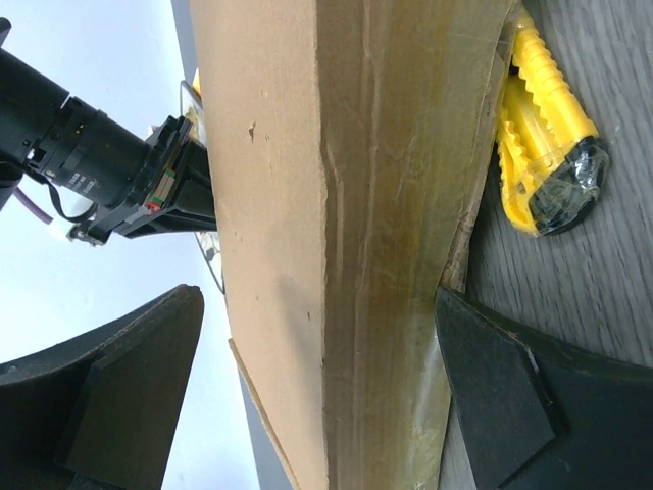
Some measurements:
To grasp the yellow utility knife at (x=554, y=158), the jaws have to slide right.
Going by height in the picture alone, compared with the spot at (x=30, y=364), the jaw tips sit higher.
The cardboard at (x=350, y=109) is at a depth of 10.3 centimetres.
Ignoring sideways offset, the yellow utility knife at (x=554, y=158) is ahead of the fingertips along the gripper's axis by 0.7 centimetres.
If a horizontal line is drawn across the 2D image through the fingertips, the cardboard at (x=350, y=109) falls above it.
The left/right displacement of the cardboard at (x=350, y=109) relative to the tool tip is 0.9 centimetres to the right.
